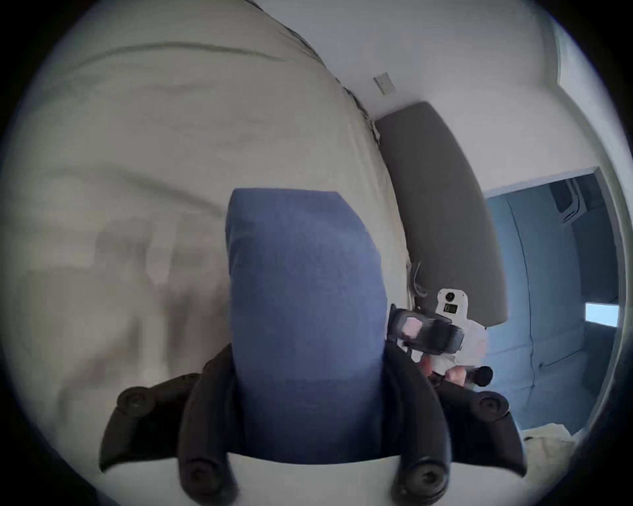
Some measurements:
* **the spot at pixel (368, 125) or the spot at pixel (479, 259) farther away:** the spot at pixel (368, 125)
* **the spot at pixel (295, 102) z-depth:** 32.5 cm
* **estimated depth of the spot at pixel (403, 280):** 74.2 cm
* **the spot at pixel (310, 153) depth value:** 33.1 cm
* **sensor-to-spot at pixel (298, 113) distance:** 32.8 cm
